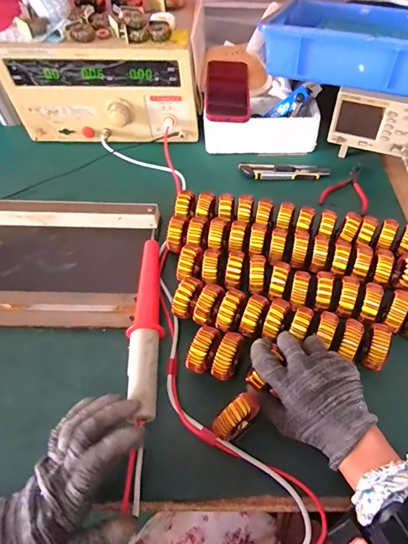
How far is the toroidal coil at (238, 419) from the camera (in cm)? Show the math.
Edge pixels: (255, 395), (218, 437)
Real size across the view ≈ 5.6 cm
Size in pixels = √((255 - 218)² + (437 - 395)²) = 56 px
Focal length ≈ 350 px
Depth = focal length · real size / size in pixels = 350 · 5.6 / 56 = 35.0 cm
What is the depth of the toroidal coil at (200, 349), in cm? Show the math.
Edge pixels: (212, 326), (194, 372)
Real size across the view ≈ 5.6 cm
Size in pixels = √((212 - 194)² + (372 - 326)²) = 49 px
Depth = focal length · real size / size in pixels = 350 · 5.6 / 49 = 40.0 cm
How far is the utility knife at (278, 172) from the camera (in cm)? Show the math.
Edge pixels: (239, 170), (330, 174)
Real size across the view ≈ 16.3 cm
Size in pixels = √((330 - 239)² + (174 - 170)²) = 91 px
Depth = focal length · real size / size in pixels = 350 · 16.3 / 91 = 62.7 cm
